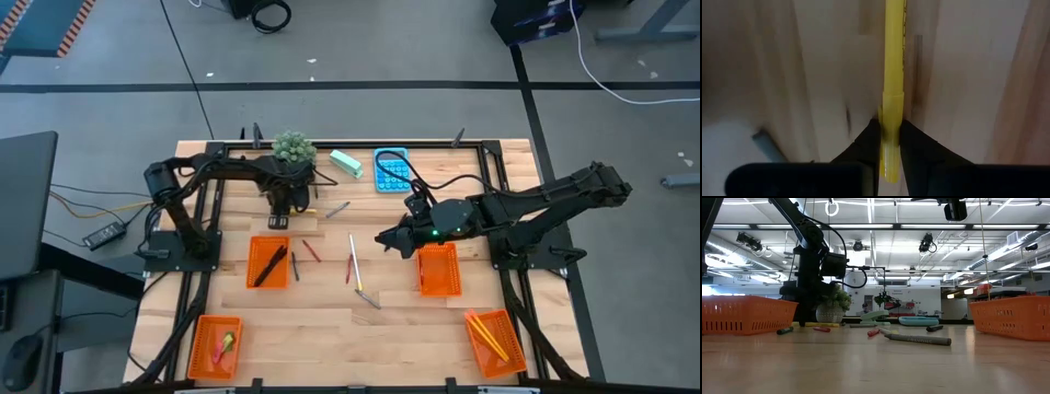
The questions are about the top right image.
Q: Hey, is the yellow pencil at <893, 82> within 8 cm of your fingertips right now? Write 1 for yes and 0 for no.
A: 1
